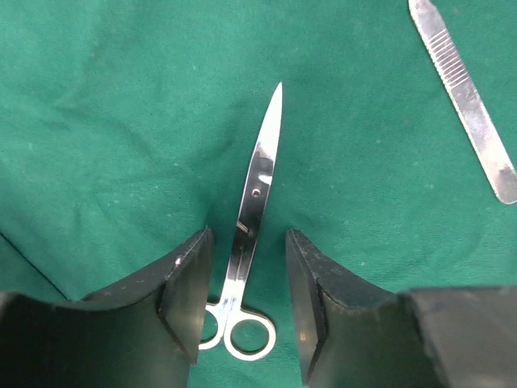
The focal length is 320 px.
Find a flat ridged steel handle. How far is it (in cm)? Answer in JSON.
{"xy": [464, 90], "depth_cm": 13.0}
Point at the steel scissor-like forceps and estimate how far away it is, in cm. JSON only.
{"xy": [254, 186], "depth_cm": 14.2}
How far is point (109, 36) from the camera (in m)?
0.127
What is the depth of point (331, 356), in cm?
6.1
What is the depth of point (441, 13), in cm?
12.3
